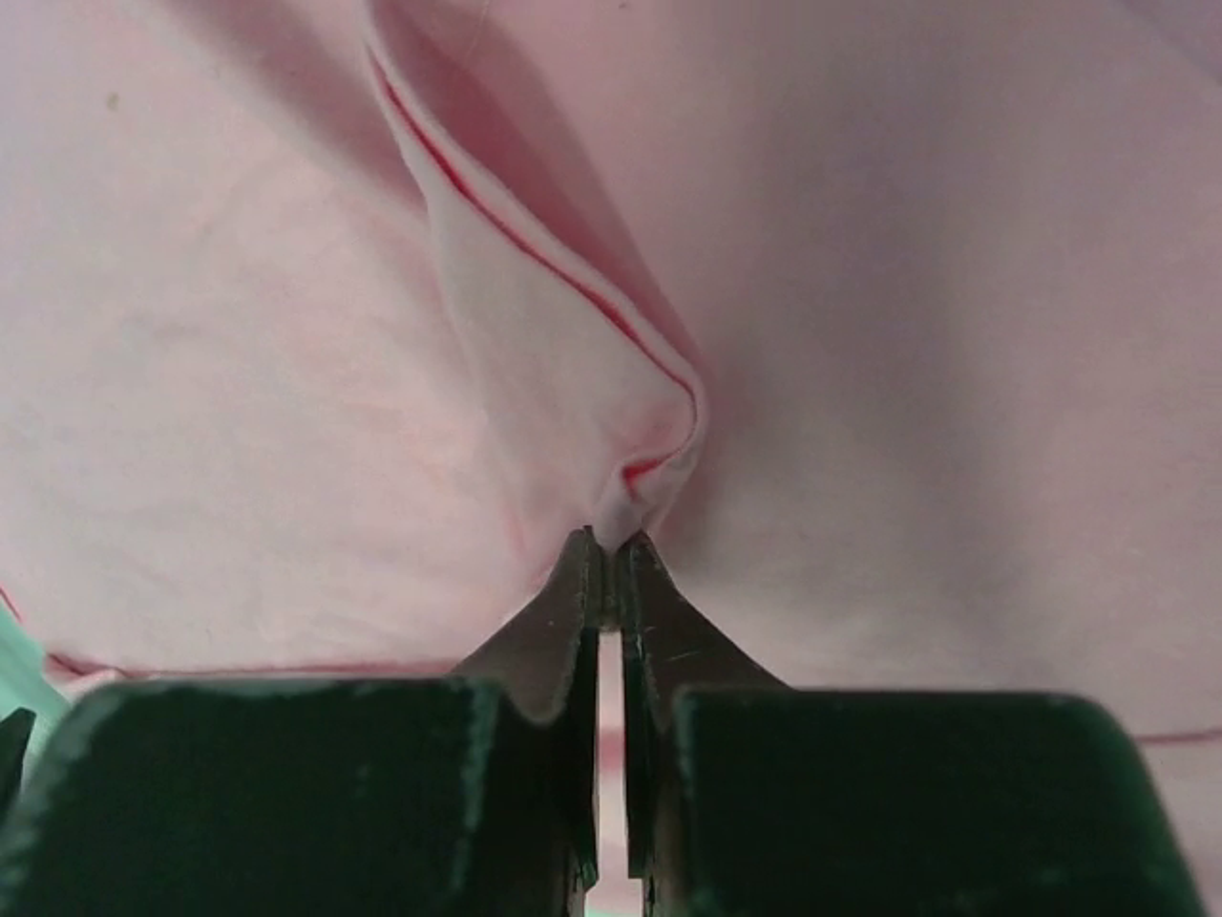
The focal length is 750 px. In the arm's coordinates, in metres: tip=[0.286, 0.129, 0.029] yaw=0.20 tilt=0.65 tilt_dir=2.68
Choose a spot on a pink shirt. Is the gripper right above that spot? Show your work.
Pink shirt: pixel (583, 411)
Where the gripper would land: (629, 532)
Error right in the image ≈ -0.009 m
Error up in the image ≈ 0.026 m
Image right, in the arm's axes = (cos(yaw), sin(yaw)) = (cos(0.20), sin(0.20)) = (0.980, 0.199)
Image up, in the arm's axes = (-sin(yaw), cos(yaw)) = (-0.199, 0.980)
Move = error right × image right + error up × image up = -0.009 × (0.980, 0.199) + 0.026 × (-0.199, 0.980) = (-0.014, 0.024) m
Target = tip + move = (0.286, 0.129) + (-0.014, 0.024) = (0.272, 0.153) m
Length of the move = √((-0.014)² + 0.024²) = 0.028 m
Lined up (within 0.02 m)? 0.028 ≥ 0.02, so no
